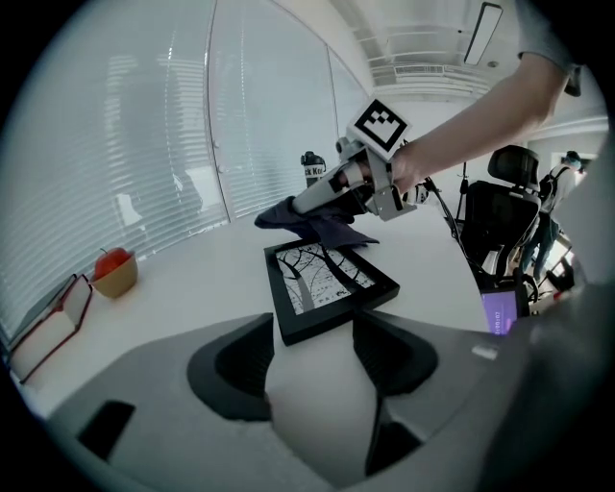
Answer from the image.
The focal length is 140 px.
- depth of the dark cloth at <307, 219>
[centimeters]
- The dark cloth at <307, 219> is at a depth of 21.3cm.
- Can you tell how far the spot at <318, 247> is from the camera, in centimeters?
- From where the picture was taken, the spot at <318, 247> is about 22.0cm away.
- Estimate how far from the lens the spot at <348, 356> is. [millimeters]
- From where the picture was taken, the spot at <348, 356> is about 85mm away.
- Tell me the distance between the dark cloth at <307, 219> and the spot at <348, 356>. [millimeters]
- Taking depth into account, the dark cloth at <307, 219> and the spot at <348, 356> are 174mm apart.
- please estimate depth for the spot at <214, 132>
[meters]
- In camera coordinates, the spot at <214, 132> has a depth of 0.392m.
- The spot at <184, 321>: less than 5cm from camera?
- no
